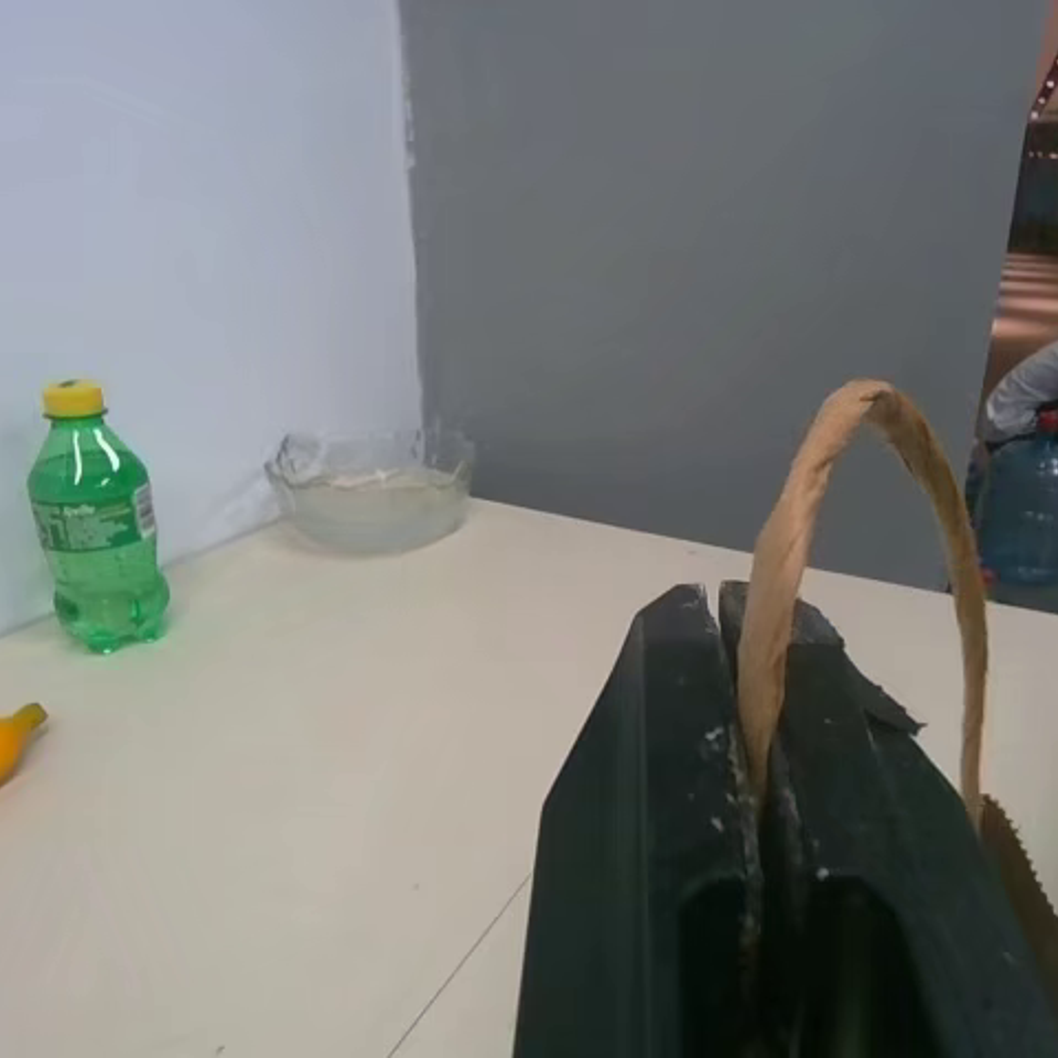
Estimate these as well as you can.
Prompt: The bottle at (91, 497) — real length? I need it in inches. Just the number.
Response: 6.4

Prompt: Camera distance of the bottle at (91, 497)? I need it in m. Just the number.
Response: 0.495

